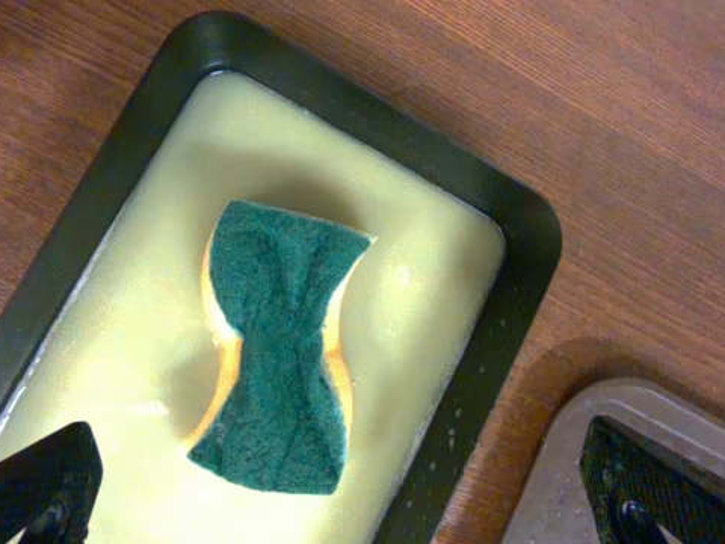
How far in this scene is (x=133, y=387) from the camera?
0.216 metres

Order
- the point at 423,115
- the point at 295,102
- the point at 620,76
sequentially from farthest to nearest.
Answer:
the point at 620,76, the point at 423,115, the point at 295,102

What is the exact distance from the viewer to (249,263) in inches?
7.87

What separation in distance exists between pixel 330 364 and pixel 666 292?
0.203 meters

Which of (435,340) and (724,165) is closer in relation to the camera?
(435,340)

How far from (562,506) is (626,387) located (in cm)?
7.0

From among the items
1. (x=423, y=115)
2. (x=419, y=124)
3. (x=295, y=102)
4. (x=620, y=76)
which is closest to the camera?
(x=419, y=124)

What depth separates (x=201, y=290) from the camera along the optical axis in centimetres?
22.4

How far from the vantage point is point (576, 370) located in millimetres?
268

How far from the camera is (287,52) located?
21.0 centimetres

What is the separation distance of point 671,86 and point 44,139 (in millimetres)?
339

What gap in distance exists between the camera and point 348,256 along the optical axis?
208 millimetres

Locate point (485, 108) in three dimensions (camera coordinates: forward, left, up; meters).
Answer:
(0.266, -0.066, 0.088)

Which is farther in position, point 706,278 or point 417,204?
point 706,278

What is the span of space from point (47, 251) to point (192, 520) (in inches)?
5.24

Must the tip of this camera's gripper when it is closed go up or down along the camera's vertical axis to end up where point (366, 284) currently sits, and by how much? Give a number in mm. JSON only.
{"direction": "up", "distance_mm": 28}

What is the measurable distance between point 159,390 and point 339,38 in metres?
0.193

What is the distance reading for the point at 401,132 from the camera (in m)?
0.225

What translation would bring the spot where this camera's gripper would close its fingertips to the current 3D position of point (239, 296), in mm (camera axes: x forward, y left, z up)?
(103, 46, 24)

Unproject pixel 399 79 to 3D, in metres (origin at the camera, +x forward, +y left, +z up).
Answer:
(0.256, -0.019, 0.100)

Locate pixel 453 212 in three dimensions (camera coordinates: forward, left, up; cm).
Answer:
(25.2, -4.6, 3.0)

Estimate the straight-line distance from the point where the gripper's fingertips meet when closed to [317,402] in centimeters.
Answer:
11.4

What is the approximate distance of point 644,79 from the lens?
289mm

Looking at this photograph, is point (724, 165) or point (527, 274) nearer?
point (527, 274)

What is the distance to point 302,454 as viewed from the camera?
20.3 centimetres

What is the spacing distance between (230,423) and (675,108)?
302mm

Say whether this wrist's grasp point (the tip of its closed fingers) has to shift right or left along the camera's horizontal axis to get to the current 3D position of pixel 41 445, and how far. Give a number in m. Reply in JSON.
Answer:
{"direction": "left", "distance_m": 0.049}
